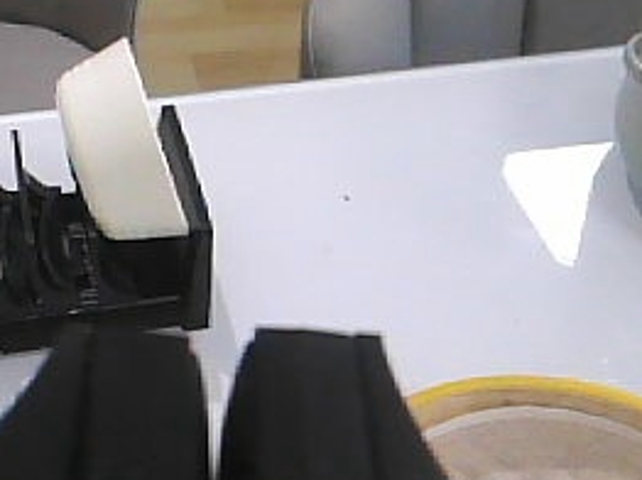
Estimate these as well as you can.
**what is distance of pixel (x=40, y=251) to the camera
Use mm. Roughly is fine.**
709

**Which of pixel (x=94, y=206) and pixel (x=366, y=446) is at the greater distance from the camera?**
pixel (x=94, y=206)

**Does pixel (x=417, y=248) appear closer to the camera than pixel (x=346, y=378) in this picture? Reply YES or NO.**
NO.

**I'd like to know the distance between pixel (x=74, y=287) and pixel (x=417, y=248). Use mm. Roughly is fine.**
223

